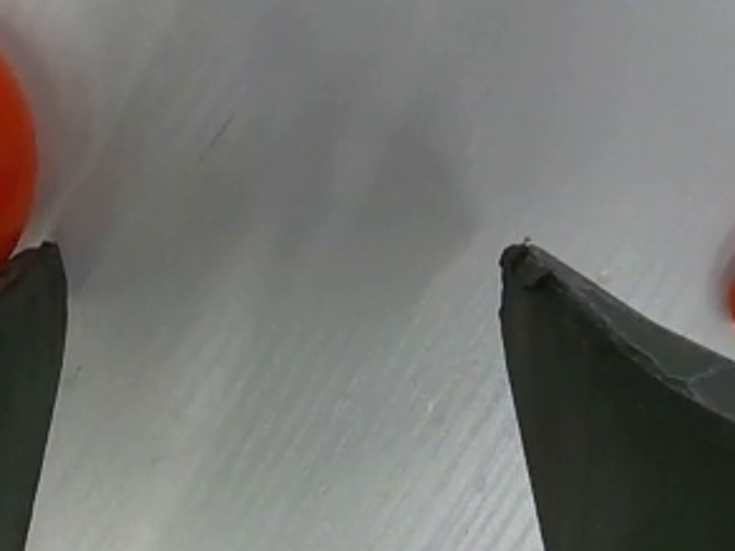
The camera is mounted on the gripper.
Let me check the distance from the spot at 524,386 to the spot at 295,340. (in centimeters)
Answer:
4.0
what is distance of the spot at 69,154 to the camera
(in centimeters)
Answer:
14.5
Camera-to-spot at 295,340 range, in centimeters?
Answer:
16.1
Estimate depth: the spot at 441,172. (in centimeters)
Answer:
15.8
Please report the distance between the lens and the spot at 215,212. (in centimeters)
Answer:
15.2
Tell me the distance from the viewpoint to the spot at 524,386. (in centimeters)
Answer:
13.9
